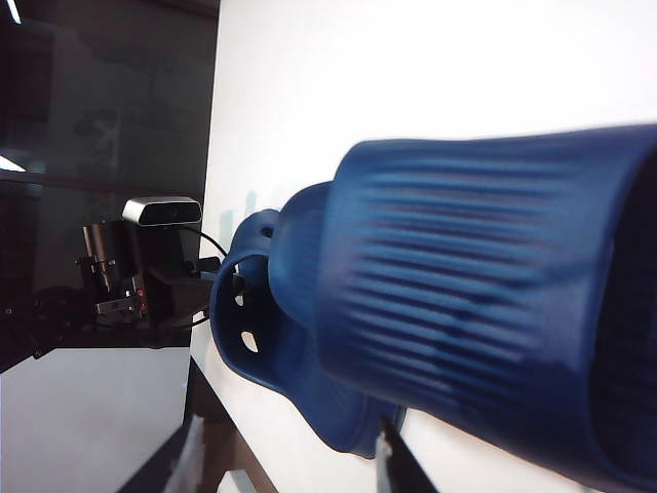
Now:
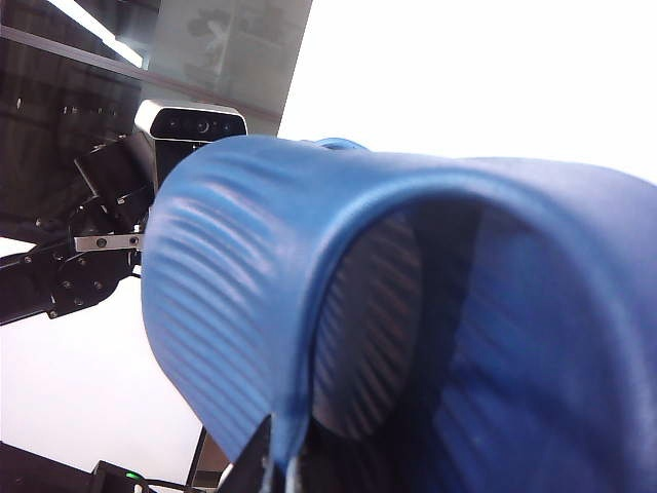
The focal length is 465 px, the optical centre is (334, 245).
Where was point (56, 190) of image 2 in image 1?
out of view
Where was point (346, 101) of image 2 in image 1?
[261, 145]
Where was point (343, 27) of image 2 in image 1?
[244, 95]
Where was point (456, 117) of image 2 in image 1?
[340, 127]
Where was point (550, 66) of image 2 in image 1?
[382, 84]
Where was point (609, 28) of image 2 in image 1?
[404, 58]
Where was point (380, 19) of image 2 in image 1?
[274, 82]
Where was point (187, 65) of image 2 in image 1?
[80, 165]
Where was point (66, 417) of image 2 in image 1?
out of view
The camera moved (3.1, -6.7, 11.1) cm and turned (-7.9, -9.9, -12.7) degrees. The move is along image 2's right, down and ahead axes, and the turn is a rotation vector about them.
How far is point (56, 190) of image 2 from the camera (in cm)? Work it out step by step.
Match in image 1: out of view, so can't triangulate
Depth by eye ≈ 283.9 cm
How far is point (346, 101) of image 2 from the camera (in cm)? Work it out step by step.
Match in image 1: (261, 145)
Lens distortion: small
Corrected for the turn = (261, 145) rotated by (7.9, 9.9, 12.7) degrees = (372, 72)
Parallax in y = 72 − 101 = -29 px
Pixels from centre = 72 − 245 = -173 px
Depth = (focal length × move down − pixels from centre × move ahead) ÷ parallax = (465 × (-6.7) − (-173) × 11.1) ÷ (-29) = (-3115.5 − (-1920.3)) ÷ (-29) = -1195.2 ÷ (-29) = 41.2 cm
